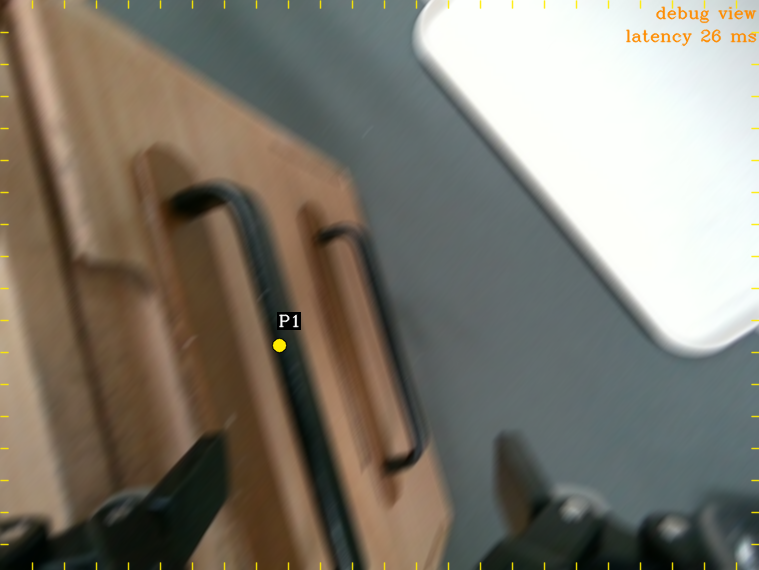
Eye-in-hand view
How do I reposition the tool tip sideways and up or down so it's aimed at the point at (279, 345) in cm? left by 2.9 cm, up by 3.0 cm
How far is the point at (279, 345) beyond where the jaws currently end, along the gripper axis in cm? ~1.6 cm
